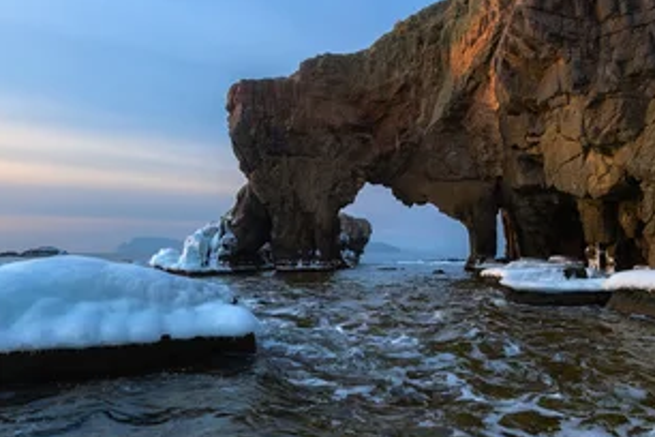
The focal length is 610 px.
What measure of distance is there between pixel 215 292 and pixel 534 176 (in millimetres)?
27198

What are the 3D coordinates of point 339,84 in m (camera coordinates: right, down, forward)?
(0.97, -10.57, 47.57)

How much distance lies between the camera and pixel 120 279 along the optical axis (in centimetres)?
1110

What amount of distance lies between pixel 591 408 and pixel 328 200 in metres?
41.8

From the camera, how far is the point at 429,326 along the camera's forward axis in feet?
52.9

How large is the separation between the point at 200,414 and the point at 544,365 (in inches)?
239

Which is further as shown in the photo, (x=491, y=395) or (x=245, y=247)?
(x=245, y=247)

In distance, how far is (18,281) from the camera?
1022 centimetres

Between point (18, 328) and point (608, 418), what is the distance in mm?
8523

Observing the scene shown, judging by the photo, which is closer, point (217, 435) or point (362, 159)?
point (217, 435)

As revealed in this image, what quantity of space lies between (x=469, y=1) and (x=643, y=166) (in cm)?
1981

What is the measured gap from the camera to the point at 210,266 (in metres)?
55.4

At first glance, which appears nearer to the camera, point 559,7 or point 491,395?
point 491,395

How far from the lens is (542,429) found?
7080 millimetres

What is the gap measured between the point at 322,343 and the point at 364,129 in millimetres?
36482

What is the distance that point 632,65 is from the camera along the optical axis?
23.6 m

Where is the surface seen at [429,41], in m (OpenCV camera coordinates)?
(7.39, -12.82, 43.42)

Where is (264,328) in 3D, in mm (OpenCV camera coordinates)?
(-1602, 2810, 15894)

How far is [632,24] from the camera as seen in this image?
77.1 feet

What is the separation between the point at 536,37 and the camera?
27.5 metres

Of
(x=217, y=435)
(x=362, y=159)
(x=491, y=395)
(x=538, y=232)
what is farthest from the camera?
(x=362, y=159)

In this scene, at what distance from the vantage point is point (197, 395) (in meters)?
9.10

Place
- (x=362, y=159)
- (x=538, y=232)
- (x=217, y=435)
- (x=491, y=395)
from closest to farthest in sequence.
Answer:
(x=217, y=435) < (x=491, y=395) < (x=538, y=232) < (x=362, y=159)
